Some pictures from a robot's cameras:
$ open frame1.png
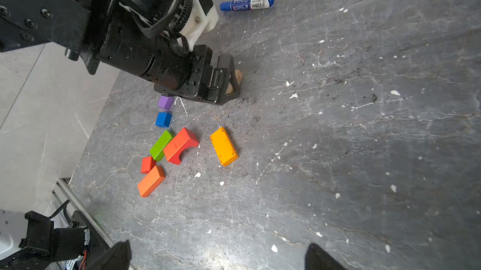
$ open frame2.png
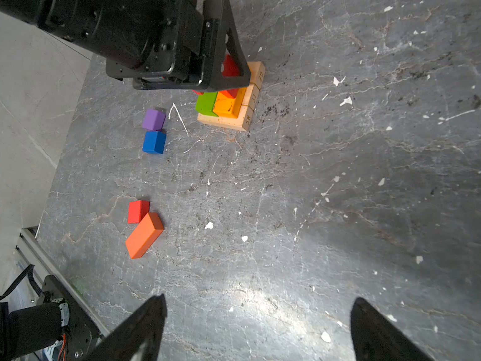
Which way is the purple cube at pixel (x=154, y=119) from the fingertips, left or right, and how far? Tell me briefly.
About 15.3 cm to the left.
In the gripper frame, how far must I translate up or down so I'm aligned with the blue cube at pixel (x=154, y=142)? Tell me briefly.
Roughly 0.2 cm up.
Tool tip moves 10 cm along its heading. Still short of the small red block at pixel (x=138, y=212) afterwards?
Yes
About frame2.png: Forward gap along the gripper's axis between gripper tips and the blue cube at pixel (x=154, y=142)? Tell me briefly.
24.3 cm in the pointing direction.
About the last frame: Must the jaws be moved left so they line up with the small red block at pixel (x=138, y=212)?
Yes
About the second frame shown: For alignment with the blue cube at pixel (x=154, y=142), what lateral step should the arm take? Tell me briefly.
Close to 14.7 cm to the left.
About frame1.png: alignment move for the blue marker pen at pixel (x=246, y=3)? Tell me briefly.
Just 6.5 cm to the right and 17.0 cm up.
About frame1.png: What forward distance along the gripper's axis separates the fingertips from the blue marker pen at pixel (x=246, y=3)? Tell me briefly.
38.4 cm from the fingertips.
